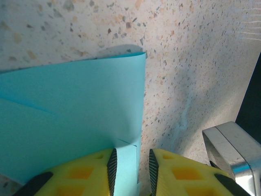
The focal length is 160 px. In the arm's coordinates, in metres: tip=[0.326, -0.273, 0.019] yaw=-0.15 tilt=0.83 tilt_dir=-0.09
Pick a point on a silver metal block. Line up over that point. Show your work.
Silver metal block: at (228, 151)
Spot straight below the gripper: (121, 148)
Gap right in the image ≈ 0.039 m
Gap up in the image ≈ 0.003 m
Image right, in the arm's axes = (cos(yaw), sin(yaw)) = (cos(-0.15), sin(-0.15)) = (0.989, -0.149)
Image up, in the arm's axes = (-sin(yaw), cos(yaw)) = (0.149, 0.989)
Move = gap right × image right + gap up × image up = 0.039 × (0.989, -0.149) + 0.003 × (0.149, 0.989) = (0.039, -0.003) m
New position = tip + move = (0.326, -0.273) + (0.039, -0.003) = (0.365, -0.276) m
Length of the move = √(0.039² + (-0.003)²) = 0.039 m
Lined up before the move (within 0.02 m)? 0.039 ≥ 0.02, so no
